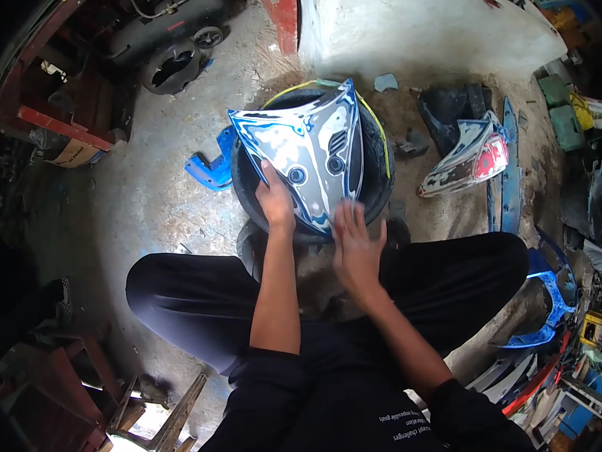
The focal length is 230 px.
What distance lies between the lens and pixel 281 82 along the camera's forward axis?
2.277ft

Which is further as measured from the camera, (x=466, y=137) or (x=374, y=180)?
(x=466, y=137)

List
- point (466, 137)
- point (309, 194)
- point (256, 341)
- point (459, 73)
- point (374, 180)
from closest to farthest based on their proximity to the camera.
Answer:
point (256, 341)
point (309, 194)
point (374, 180)
point (466, 137)
point (459, 73)

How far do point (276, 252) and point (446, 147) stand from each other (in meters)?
0.692

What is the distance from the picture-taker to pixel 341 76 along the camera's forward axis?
0.618m

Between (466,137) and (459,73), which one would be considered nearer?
(466,137)

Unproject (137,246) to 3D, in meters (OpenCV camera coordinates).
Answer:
(-0.611, 0.069, 0.708)

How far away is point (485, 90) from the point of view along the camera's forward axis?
0.544 meters

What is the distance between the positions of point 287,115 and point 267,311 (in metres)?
0.337

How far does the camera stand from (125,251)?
70.3 centimetres

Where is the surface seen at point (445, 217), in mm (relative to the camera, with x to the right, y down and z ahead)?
(500, -32, 689)

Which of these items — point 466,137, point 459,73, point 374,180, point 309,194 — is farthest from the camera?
point 459,73

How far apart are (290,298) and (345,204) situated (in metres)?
0.197

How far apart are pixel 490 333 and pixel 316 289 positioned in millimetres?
851

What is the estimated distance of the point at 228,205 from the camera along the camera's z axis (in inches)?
27.87

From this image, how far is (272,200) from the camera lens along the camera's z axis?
15.75 inches

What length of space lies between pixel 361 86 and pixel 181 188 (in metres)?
0.699

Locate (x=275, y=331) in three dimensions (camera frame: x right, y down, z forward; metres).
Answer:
(-0.039, 0.159, 0.326)

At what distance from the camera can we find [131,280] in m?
0.276

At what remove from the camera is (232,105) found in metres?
0.702

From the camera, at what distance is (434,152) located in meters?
0.677

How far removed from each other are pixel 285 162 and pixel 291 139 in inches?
1.67
